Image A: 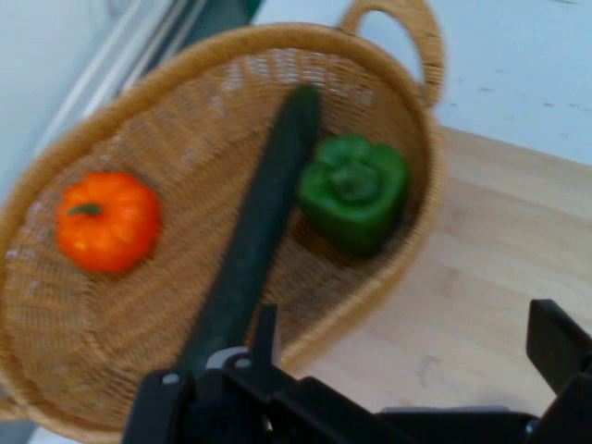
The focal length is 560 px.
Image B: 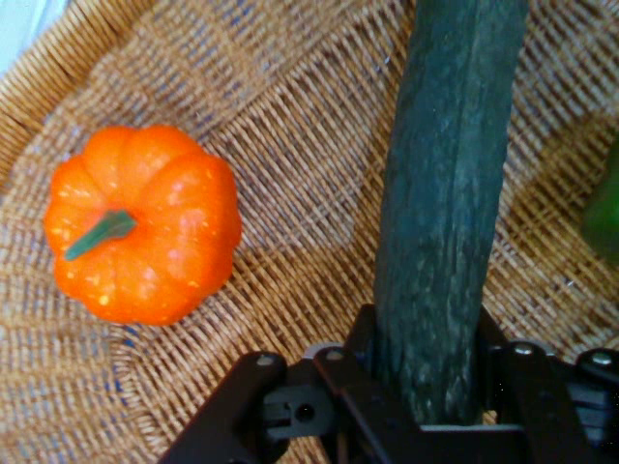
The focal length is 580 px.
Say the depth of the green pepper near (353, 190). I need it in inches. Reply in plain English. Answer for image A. Looking through the camera, the green pepper near (353, 190) is about 14.6 in away.
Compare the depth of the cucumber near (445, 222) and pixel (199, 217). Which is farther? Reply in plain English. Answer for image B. Out of the cucumber near (445, 222) and pixel (199, 217), the one further from the camera is pixel (199, 217).
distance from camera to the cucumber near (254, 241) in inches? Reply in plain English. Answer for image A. The cucumber near (254, 241) lies at roughly 15.7 in from the camera.
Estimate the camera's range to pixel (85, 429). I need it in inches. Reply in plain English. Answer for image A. The camera sees pixel (85, 429) at a depth of 13.7 in.
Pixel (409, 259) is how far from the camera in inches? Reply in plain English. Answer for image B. The distance between the lens and pixel (409, 259) is 6.0 in.
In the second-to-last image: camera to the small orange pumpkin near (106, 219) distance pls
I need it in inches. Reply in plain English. As far as I can tell, the small orange pumpkin near (106, 219) is 16.8 in from the camera.
